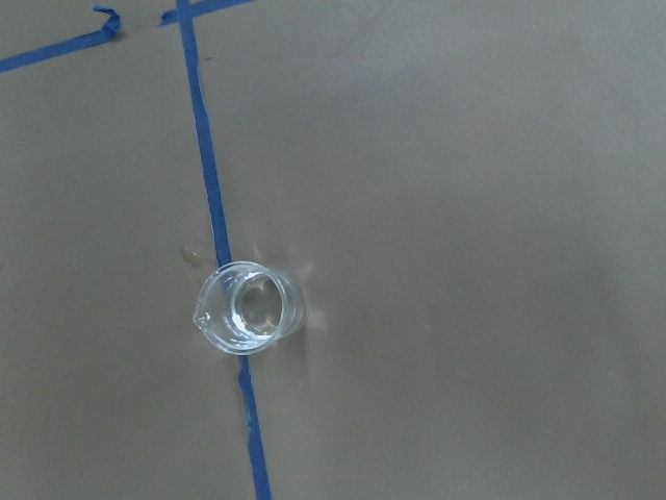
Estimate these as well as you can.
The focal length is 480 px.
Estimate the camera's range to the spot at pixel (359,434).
roughly 11.9 inches

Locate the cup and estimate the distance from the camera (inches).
(251,306), 12.4 inches

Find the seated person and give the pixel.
I don't see a seated person.

